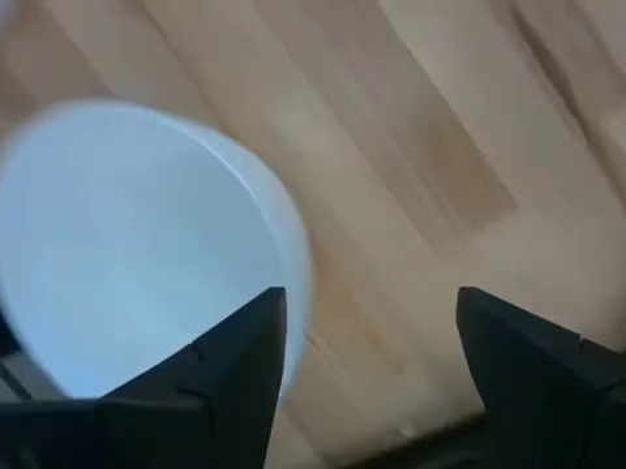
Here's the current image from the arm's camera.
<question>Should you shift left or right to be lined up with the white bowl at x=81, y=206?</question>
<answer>left</answer>
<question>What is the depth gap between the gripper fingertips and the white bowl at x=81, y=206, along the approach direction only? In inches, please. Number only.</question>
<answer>3.6</answer>
